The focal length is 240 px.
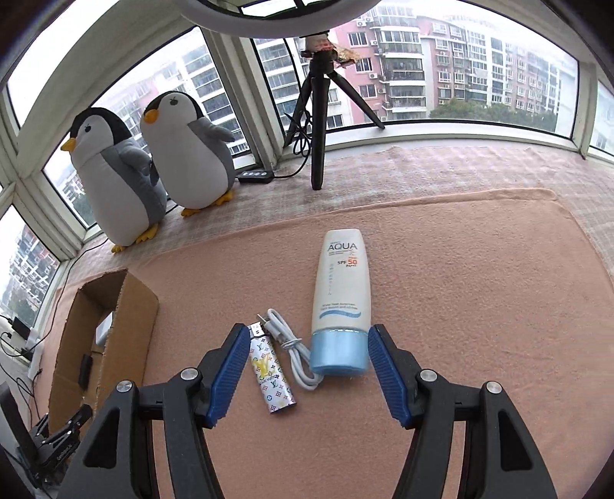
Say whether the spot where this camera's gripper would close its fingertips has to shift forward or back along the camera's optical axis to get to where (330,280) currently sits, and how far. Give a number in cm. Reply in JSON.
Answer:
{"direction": "forward", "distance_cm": 6.6}

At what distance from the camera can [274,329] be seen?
0.187 meters

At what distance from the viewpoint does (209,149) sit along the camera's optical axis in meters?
0.300

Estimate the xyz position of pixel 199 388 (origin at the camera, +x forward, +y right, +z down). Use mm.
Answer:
(68, -38, 43)

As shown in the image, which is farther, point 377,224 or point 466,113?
point 466,113

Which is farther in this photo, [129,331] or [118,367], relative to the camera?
[129,331]

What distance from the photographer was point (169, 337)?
22.8cm

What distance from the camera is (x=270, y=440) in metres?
0.148

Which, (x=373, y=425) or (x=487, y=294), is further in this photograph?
(x=487, y=294)

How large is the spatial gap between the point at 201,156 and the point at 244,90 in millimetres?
123

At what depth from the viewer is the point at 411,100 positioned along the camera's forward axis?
338 mm

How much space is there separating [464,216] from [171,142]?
1.335ft

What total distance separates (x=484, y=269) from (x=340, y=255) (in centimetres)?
14.9

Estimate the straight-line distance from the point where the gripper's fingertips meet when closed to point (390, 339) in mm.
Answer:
49

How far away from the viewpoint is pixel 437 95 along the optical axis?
32.0 centimetres

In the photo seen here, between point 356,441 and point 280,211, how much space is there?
279 millimetres

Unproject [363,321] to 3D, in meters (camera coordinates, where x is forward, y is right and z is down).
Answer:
(0.168, 0.041, 0.041)

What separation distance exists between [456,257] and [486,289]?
46 millimetres

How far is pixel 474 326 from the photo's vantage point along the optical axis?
16.1 centimetres

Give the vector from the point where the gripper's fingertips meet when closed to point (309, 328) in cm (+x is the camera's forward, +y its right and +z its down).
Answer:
(7.2, 0.0, 1.8)

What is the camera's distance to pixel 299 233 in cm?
27.5

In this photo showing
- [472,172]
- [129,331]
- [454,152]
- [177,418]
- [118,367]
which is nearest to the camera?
[177,418]

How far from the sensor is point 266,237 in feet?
0.935

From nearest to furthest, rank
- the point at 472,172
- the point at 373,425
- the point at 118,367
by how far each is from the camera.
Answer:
the point at 373,425
the point at 118,367
the point at 472,172

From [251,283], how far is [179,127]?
0.822 ft

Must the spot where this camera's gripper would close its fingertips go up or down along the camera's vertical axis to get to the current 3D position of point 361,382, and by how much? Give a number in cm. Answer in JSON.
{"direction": "down", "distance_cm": 5.2}

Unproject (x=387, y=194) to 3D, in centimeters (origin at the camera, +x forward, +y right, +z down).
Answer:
(28.7, 10.3, -9.4)
